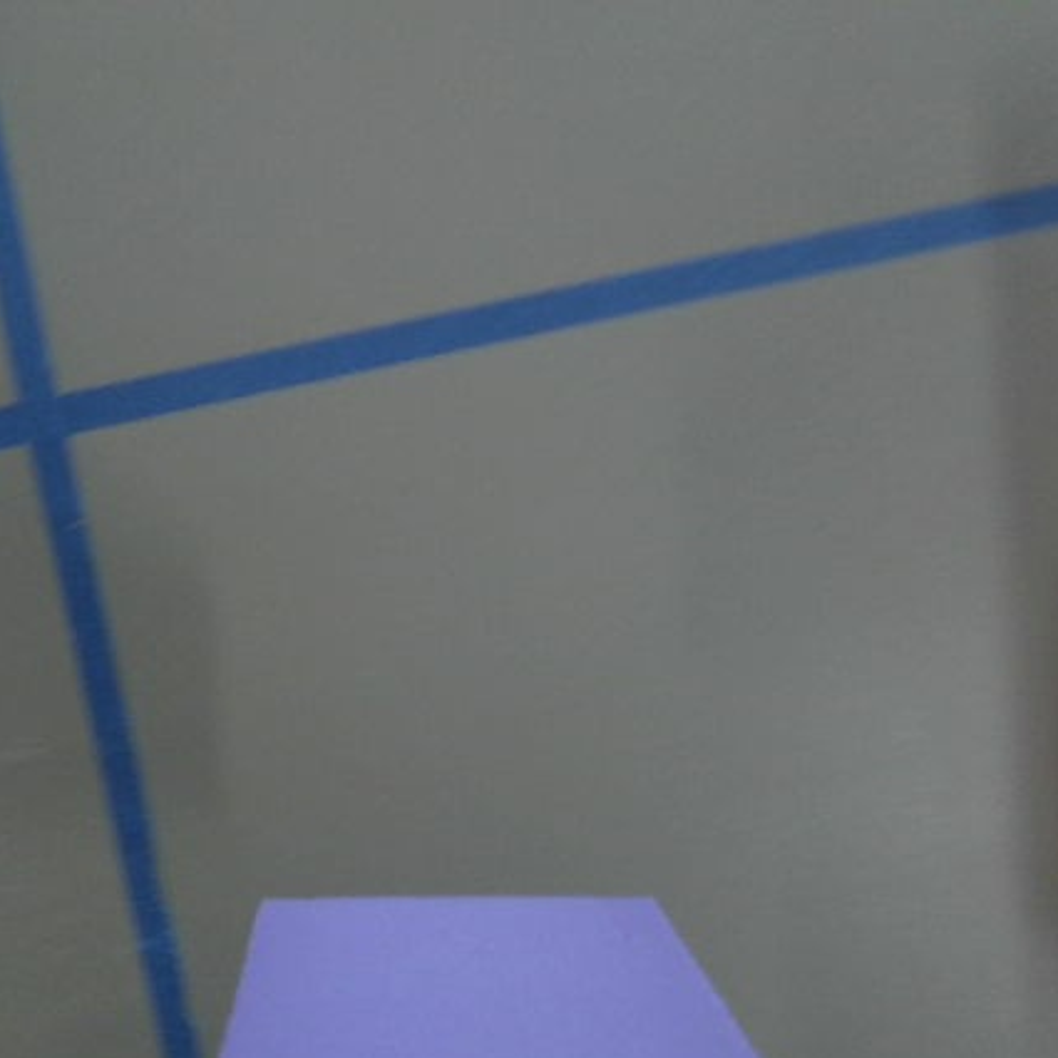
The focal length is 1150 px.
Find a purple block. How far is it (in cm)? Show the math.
Location: (425, 1044)
Edge pixels: (224, 1045), (746, 1045)
Apparent size = 746 - 224 = 522 px
Actual size ~ 6.9 cm
Distance = focal length * actual size / apparent size = 1150 * 6.9 / 522 = 15.2 cm
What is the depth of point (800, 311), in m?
0.289
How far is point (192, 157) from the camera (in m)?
0.281
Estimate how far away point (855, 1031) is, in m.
0.313
